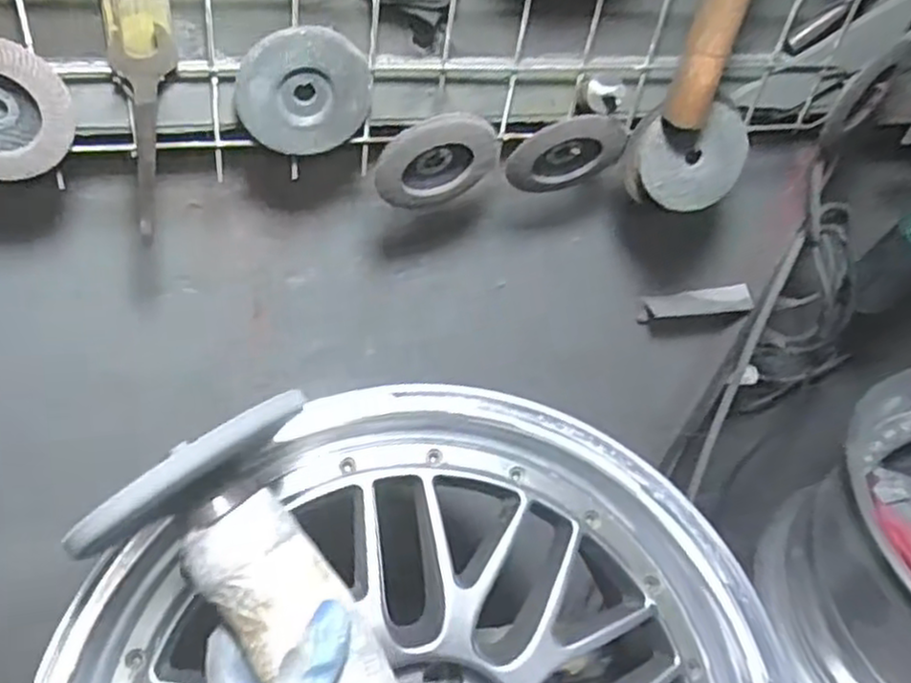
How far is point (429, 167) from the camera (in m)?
0.567
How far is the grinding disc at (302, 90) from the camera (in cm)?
51.8
